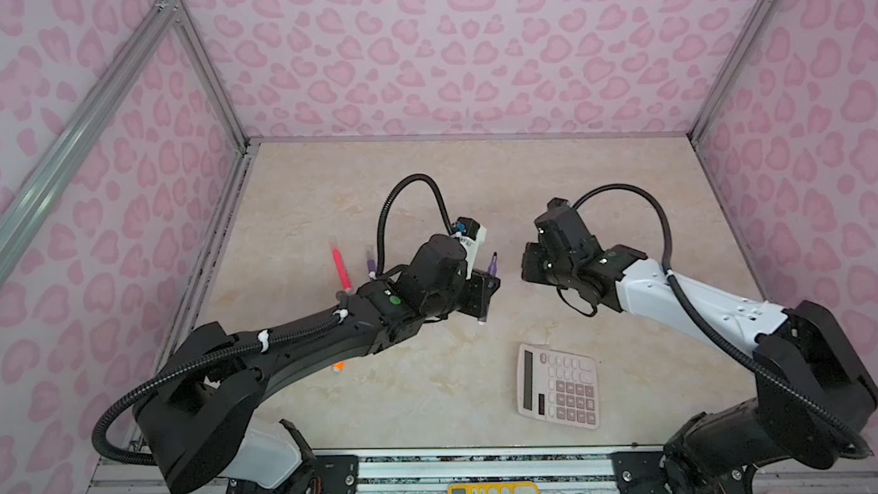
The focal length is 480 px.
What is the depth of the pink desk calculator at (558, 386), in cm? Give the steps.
Real span ≈ 11.6 cm
Endpoints: (552, 421), (564, 352)
Span in pixels = √((564 - 552)² + (421 - 352)²) = 70 px
Depth = focal length × real span / span in pixels = 480 × 11.6 / 70 = 79.5 cm
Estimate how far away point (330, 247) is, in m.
1.025
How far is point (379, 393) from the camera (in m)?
0.838
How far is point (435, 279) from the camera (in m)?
0.646
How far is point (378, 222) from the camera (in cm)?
64.3
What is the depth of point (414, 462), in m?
0.779
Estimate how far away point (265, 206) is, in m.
1.112
